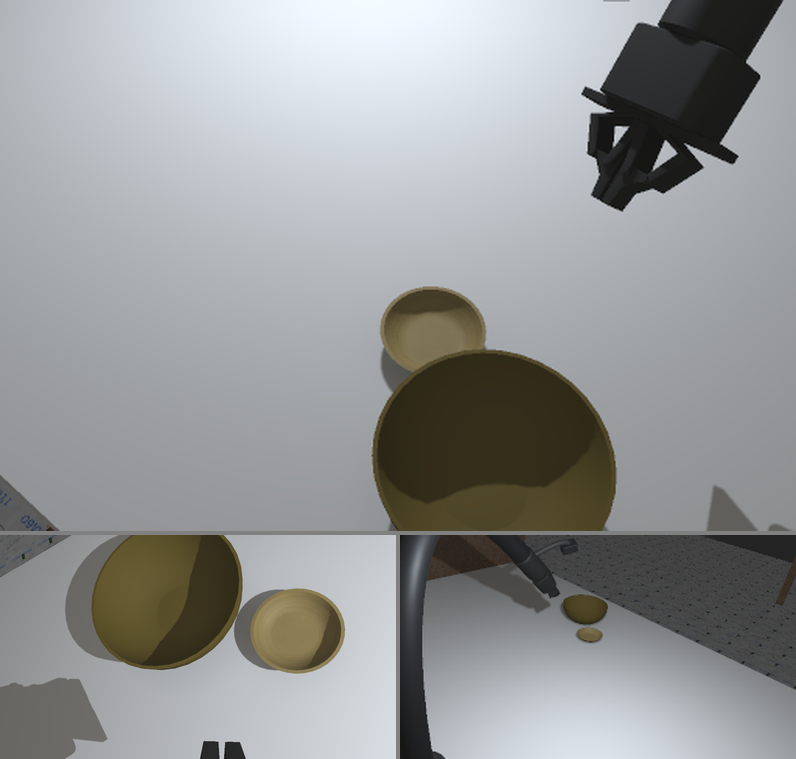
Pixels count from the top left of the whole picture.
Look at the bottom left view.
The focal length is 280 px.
<question>Do I correct left or right to get aligned with the bowl at (297, 630)?
[A] right
[B] left</question>
<answer>[A]</answer>
<question>Looking down the gripper's axis, how far ahead of the tips is the bowl at (297, 630)?
[A] 339 millimetres
[B] 157 millimetres</question>
<answer>[B]</answer>
